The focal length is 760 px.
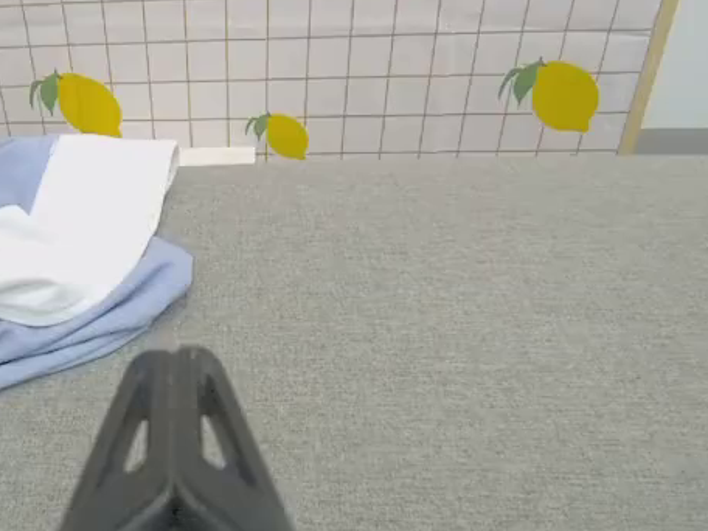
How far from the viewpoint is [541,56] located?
3.250 feet

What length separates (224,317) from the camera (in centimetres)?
33.8

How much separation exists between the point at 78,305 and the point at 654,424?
224mm

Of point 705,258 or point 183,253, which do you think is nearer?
point 183,253

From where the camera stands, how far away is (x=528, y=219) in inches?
17.01

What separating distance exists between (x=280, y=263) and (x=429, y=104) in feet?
2.186

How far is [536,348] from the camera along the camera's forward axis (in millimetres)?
336

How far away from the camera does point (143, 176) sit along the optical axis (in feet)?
1.335

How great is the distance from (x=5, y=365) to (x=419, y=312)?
0.180 metres

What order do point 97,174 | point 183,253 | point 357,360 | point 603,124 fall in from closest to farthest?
point 357,360, point 183,253, point 97,174, point 603,124

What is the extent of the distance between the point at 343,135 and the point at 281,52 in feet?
0.449

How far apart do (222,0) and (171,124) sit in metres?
0.164

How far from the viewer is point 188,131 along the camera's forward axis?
38.36 inches

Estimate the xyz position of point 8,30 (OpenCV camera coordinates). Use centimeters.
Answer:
(-41.2, -29.2, 87.2)

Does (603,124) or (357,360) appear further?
(603,124)

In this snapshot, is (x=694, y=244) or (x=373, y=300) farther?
(x=694, y=244)

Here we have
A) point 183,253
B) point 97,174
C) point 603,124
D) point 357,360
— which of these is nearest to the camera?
point 357,360

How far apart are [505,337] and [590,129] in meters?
0.773

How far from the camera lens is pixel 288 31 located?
930mm

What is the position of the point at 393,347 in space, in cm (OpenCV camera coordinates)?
(1.5, 3.4, 32.8)

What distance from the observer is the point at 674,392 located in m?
0.322

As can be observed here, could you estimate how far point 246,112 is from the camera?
97.7 cm

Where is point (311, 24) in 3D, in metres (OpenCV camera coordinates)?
(-0.052, -0.283, 0.928)
